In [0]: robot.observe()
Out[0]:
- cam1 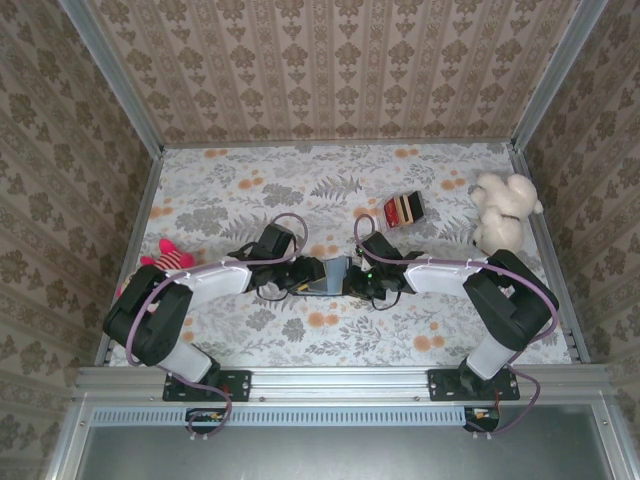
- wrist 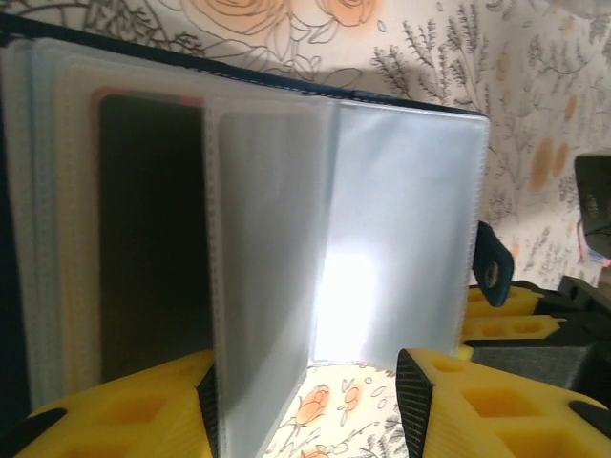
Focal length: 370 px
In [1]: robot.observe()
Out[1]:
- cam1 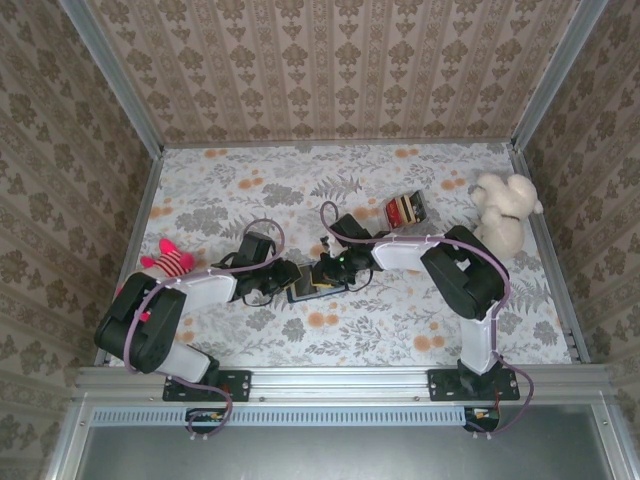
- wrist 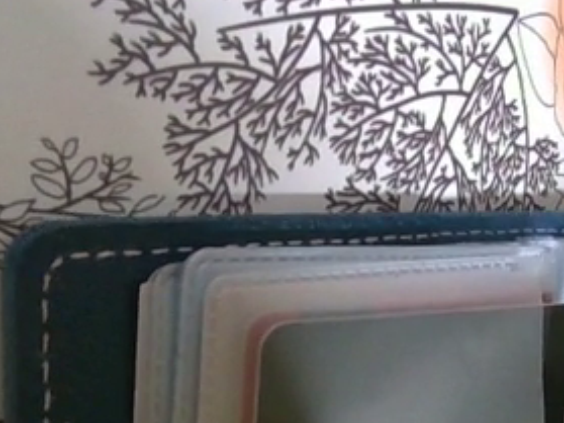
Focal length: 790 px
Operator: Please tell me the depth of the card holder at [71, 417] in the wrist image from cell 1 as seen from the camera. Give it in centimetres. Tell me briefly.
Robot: I'd estimate 7.9 cm.
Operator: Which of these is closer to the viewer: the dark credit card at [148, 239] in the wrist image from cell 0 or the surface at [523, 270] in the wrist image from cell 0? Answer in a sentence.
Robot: The dark credit card at [148, 239] in the wrist image from cell 0 is closest.
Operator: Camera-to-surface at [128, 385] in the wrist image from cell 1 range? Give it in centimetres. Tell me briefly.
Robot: Roughly 8.1 cm.
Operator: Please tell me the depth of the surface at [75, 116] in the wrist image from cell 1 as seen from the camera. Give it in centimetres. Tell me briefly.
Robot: It's 7.8 cm away.
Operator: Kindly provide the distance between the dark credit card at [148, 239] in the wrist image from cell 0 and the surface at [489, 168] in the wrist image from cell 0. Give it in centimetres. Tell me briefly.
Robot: Estimated: 19.5 cm.
